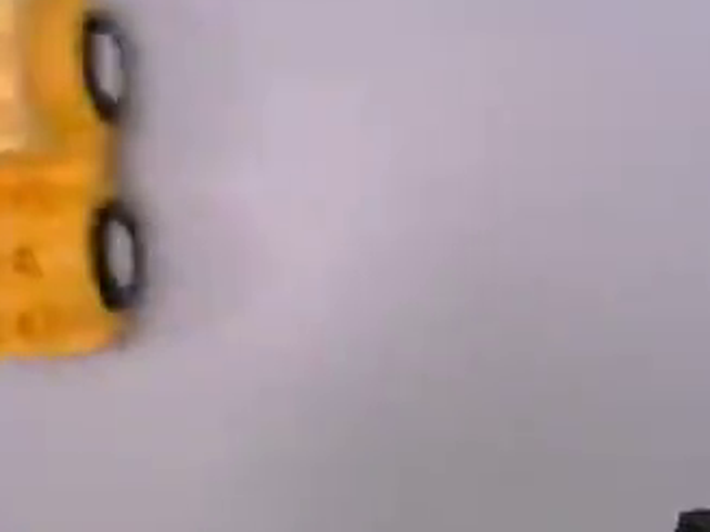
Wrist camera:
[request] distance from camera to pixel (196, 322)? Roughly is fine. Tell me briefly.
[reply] I'd say 9 in.
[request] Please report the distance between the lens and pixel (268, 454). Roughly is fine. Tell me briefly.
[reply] 9 in.
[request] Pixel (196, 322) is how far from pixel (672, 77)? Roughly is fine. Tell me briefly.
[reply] Around 5 in, point to point.
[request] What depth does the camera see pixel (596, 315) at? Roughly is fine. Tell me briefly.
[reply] Looks like 8 in.
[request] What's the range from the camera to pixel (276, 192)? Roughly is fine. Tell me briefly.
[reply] Estimated at 9 in.
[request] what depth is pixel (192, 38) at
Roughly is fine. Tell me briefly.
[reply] The camera is 9 in from pixel (192, 38).
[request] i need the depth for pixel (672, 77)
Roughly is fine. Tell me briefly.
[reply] Around 8 in.
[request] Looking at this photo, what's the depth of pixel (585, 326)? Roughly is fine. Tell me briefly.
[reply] Looks like 8 in.
